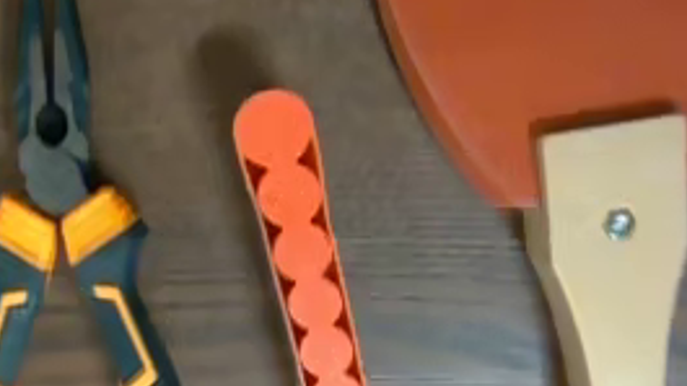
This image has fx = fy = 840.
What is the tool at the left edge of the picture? It is a pair of pliers with dark and yellow-orange grips.
depth from camera for the point at (607, 159)
In mm, please. Tell me briefly. 221 millimetres from the camera.
Estimate the real-world distance between the spot at pixel (169, 89) and the point at (607, 159). In mm, please. Tell me briefly. approx 108 millimetres
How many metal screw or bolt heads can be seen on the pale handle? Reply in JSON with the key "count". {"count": 1}
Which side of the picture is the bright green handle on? The right, but it's beige, not green.
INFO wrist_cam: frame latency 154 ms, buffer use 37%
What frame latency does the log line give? 154 ms
Could you estimate how far the spot at pixel (169, 89) is from the camera in mm? Tell me briefly. The depth is 217 millimetres.
